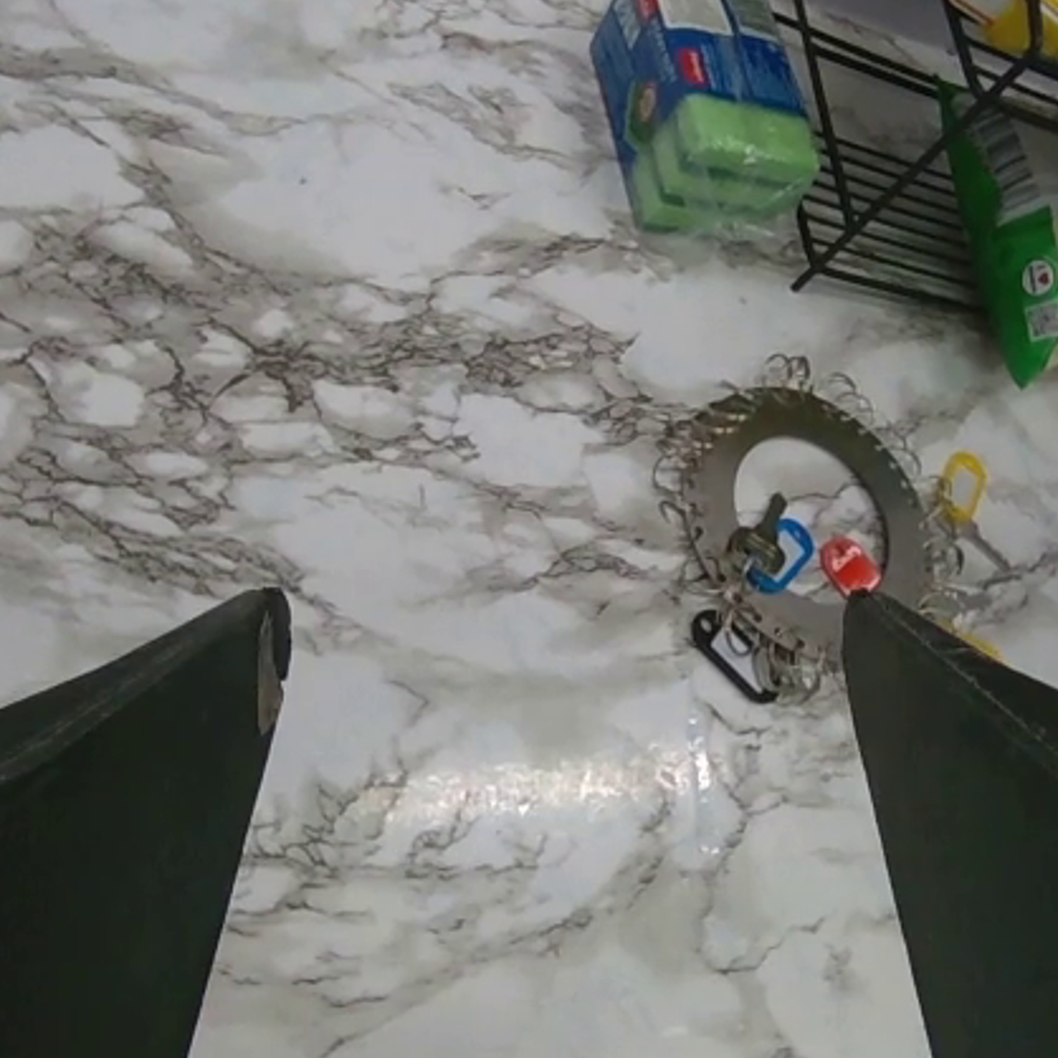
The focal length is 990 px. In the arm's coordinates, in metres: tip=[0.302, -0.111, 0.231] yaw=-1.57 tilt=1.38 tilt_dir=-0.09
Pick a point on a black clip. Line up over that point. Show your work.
Black clip: pixel (707, 623)
Where the gripper would land: (299, 830)
Offset right in the picture ≈ 0.156 m
Offset up in the picture ≈ 0.094 m
Picture right, in the arm's axes = (cos(yaw), sin(yaw)) = (cos(-1.57), sin(-1.57)) = (0.001, -1.000)
Picture up, in the arm's axes = (-sin(yaw), cos(yaw)) = (1.000, 0.001)
Move = offset right × picture right + offset up × picture up = 0.156 × (0.001, -1.000) + 0.094 × (1.000, 0.001) = (0.094, -0.156) m
Goal = tip + move = (0.302, -0.111) + (0.094, -0.156) = (0.396, -0.267) m
Distance to move = √(0.094² + (-0.156)²) = 0.182 m
Lined up before the move (within 0.02 m)? 0.182 ≥ 0.02, so no
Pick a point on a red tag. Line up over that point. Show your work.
Red tag: pixel (846, 565)
Where the gripper would land: (299, 830)
Offset right in the picture ≈ 0.231 m
Offset up in the picture ≈ 0.134 m
Picture right, in the arm's axes = (cos(yaw), sin(yaw)) = (cos(-1.57), sin(-1.57)) = (0.001, -1.000)
Picture up, in the arm's axes = (-sin(yaw), cos(yaw)) = (1.000, 0.001)
Move = offset right × picture right + offset up × picture up = 0.231 × (0.001, -1.000) + 0.134 × (1.000, 0.001) = (0.134, -0.231) m
Goal = tip + move = (0.302, -0.111) + (0.134, -0.231) = (0.436, -0.342) m
Distance to move = √(0.134² + (-0.231)²) = 0.267 m
Lined up before the move (within 0.02 m)? 0.267 ≥ 0.02, so no
